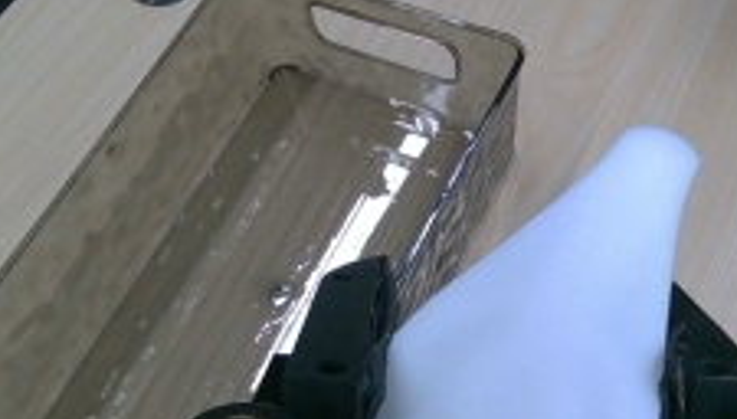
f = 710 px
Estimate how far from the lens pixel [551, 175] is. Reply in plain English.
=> Pixel [551, 175] has a depth from the camera of 36.8 centimetres.
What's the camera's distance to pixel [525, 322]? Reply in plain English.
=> In camera coordinates, pixel [525, 322] has a depth of 9.3 centimetres.
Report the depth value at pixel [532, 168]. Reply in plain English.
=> The z-distance from the camera to pixel [532, 168] is 37.2 centimetres.
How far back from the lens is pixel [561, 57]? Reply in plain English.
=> Pixel [561, 57] is at a depth of 40.4 centimetres.
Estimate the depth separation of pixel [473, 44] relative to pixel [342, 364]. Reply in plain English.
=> The depth of pixel [473, 44] minus the depth of pixel [342, 364] comes out to 25.1 centimetres.
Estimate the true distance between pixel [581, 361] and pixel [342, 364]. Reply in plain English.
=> A straight line from pixel [581, 361] to pixel [342, 364] would be 3.1 centimetres long.
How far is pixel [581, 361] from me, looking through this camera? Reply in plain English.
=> Measured from the camera, pixel [581, 361] is 8.8 centimetres away.
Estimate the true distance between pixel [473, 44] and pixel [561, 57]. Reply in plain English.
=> The Euclidean distance from pixel [473, 44] to pixel [561, 57] measures 9.7 centimetres.
